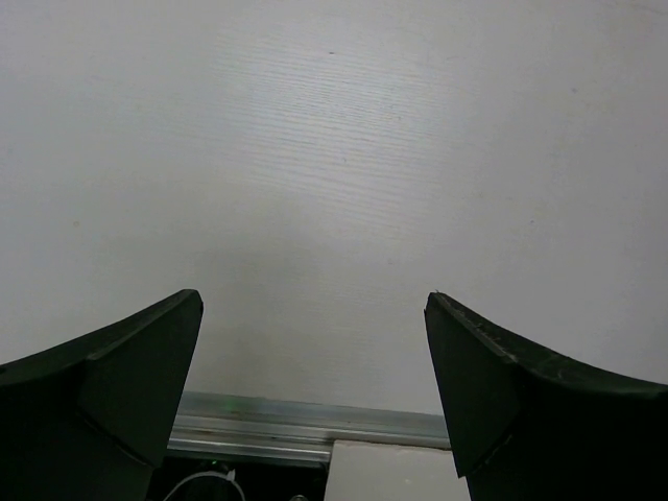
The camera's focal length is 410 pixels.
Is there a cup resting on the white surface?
No, there isn't.
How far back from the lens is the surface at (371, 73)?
32.4cm
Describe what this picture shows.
Two dark gripper fingers reach in over a mostly bare white surface, with a metallic strip along its lower edge and a dark area below that holds a pale cable and part of a white object.
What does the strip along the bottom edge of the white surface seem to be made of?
It seems to be made of metal, possibly aluminium.
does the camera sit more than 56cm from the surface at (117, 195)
no
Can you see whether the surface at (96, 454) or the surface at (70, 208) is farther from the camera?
the surface at (70, 208)
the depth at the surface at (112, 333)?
10.1cm
